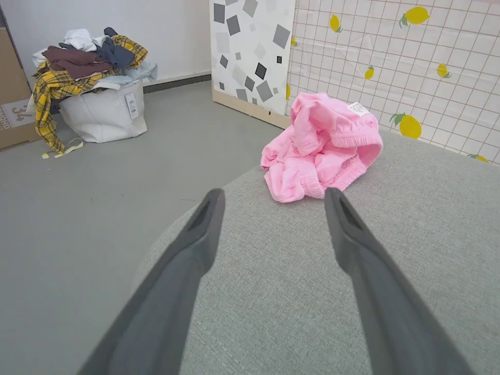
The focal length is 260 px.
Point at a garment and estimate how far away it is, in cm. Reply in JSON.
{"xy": [322, 152], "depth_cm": 33.7}
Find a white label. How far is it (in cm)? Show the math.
Position in the image: (130, 97)
Edge pixels: (129, 93), (135, 118)
Span in pixels = sqrt((135 - 129)**2 + (118 - 93)**2) = 26 px
Real span ~ 10.8 cm
Distance from the camera = focal length * real span / span in pixels = 260 * 10.8 / 26 = 108.0 cm
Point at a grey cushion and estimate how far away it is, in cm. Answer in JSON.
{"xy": [486, 233], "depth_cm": 27.5}
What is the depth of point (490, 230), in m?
0.278
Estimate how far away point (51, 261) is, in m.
0.655
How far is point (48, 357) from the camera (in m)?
0.483
